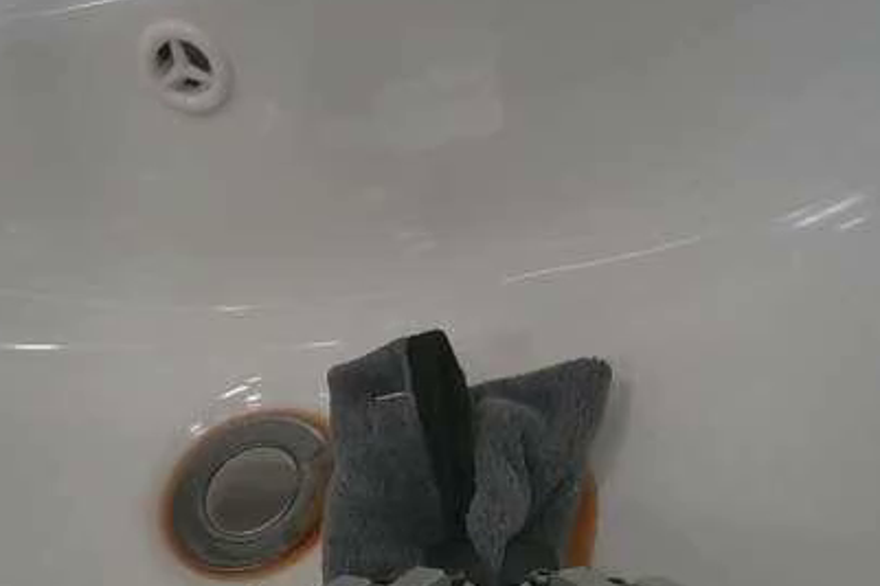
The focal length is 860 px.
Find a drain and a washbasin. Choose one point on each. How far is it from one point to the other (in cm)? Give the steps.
Drain: pixel (246, 488), depth: about 28.5 cm
Washbasin: pixel (784, 137), depth: about 22.4 cm
Gap across the image: about 18.6 cm
Depth gap = 28.5 - 22.4 = 6.1 cm
Distance = sqrt(gap across the image^2 + depth gap^2) = sqrt(18.6^2 + 6.1^2) = 19.6 cm
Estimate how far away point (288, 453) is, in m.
0.287
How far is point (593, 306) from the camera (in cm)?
25.3
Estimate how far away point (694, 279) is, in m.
0.247
